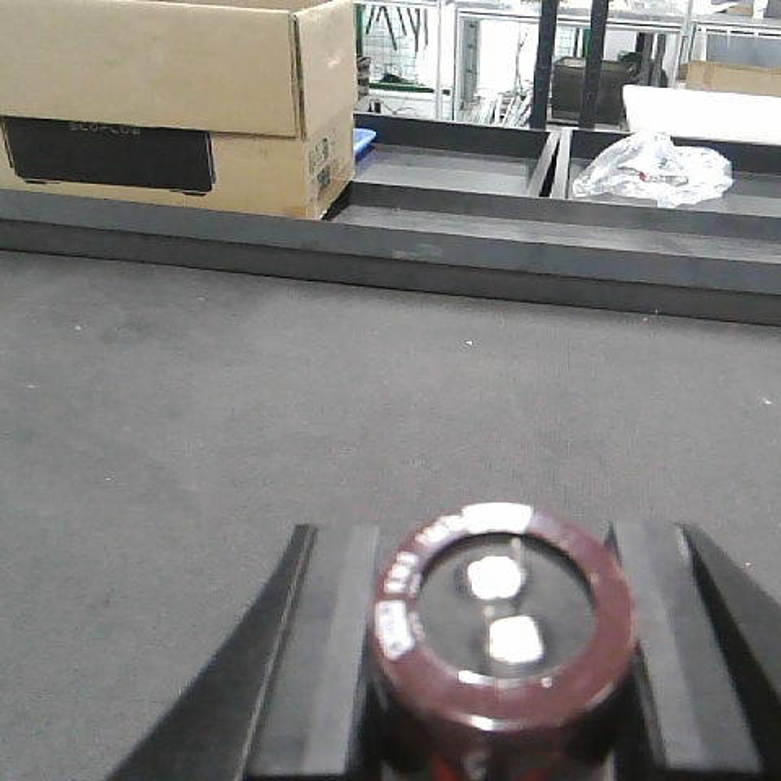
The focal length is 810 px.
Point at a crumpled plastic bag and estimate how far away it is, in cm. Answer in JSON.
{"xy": [650, 168], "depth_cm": 165.3}
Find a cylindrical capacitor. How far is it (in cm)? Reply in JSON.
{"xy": [503, 625], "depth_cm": 8.6}
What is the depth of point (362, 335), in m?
0.87
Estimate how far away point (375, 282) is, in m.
0.97
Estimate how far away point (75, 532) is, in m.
0.58
